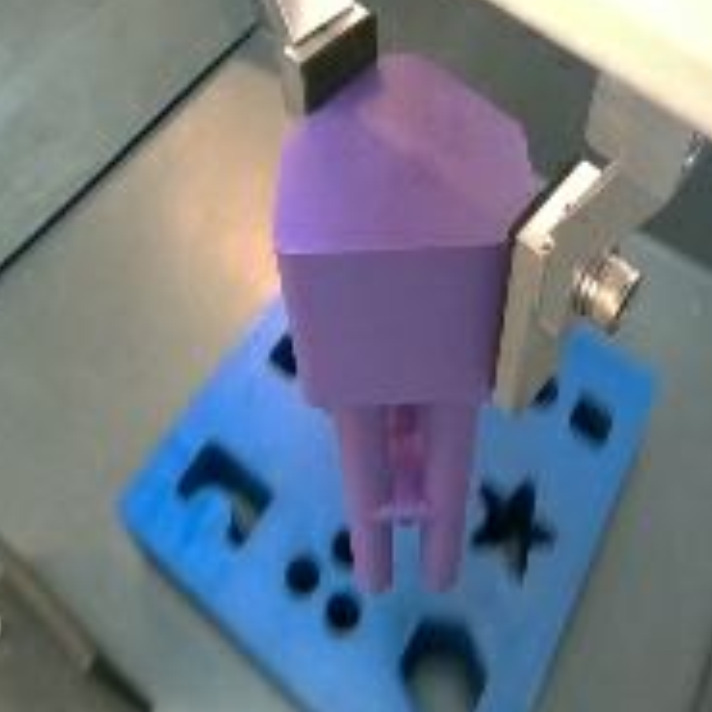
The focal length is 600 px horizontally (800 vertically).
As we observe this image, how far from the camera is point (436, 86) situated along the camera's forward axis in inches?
5.41

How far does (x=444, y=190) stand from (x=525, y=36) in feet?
1.25

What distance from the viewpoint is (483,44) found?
0.47m

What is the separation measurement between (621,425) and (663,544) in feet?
0.23

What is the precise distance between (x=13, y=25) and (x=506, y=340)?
0.53 metres

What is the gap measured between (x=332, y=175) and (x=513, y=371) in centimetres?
4.8

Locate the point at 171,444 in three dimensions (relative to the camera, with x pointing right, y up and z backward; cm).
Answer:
(-10.6, -3.9, -35.1)

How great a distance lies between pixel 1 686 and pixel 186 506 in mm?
131

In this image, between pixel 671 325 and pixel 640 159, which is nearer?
pixel 640 159

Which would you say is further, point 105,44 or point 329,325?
point 105,44

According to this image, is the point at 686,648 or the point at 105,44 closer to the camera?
the point at 686,648

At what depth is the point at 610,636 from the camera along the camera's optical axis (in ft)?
1.08

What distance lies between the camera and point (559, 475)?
0.32 m

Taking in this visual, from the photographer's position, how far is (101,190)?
1.742ft

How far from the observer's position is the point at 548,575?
0.981 feet

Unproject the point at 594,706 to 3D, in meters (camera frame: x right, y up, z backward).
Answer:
(0.131, -0.145, -0.314)

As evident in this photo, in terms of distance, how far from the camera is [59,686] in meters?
0.34

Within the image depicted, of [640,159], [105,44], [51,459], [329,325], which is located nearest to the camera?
[640,159]

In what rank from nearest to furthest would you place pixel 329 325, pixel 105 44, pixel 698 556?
1. pixel 329 325
2. pixel 698 556
3. pixel 105 44

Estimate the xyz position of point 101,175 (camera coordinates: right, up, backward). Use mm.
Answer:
(-219, 117, -540)

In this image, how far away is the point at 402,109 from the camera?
134 mm

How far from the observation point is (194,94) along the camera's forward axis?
22.97 inches

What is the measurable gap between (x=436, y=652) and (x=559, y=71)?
32.3 cm
